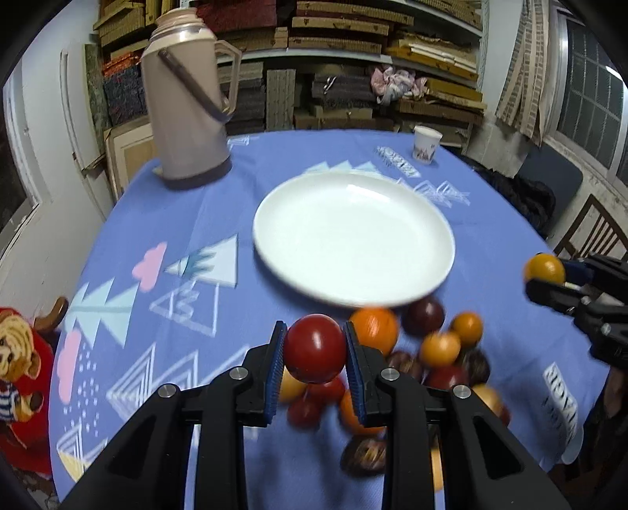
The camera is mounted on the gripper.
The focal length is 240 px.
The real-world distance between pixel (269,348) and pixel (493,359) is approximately 25.1 centimetres.
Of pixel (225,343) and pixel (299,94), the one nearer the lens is pixel (225,343).
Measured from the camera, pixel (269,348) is 9.5 centimetres away.
